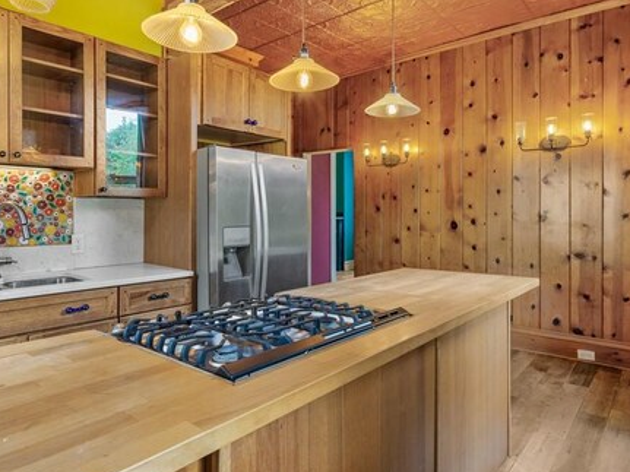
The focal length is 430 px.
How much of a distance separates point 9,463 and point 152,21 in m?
1.36

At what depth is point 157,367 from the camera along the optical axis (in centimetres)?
104

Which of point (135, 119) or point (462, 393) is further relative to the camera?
point (135, 119)

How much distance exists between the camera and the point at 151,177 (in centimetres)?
317

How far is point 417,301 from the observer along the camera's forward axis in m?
1.79

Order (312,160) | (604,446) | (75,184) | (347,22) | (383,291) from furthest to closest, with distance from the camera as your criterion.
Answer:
(312,160) > (347,22) > (75,184) > (604,446) > (383,291)

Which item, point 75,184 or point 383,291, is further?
point 75,184

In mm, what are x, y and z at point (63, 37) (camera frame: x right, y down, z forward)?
(-1557, -1233, 2617)

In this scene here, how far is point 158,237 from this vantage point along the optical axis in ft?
10.9

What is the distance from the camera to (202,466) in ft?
2.77

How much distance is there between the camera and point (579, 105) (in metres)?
3.54

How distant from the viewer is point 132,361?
1072mm

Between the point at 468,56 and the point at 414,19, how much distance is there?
79 cm

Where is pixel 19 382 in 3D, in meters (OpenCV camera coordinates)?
(-0.63, 0.31, 0.94)

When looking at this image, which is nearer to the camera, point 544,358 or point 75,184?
point 75,184

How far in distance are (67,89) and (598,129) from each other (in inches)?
156

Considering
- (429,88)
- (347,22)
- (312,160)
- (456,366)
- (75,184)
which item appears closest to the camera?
(456,366)

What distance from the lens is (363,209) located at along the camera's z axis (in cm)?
493

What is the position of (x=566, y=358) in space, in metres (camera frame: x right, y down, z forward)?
(2.10, 1.02, 3.67)

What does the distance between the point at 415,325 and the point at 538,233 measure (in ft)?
9.46

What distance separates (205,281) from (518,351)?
2.79 meters

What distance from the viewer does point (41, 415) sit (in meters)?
0.79

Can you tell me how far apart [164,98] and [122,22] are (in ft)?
1.88
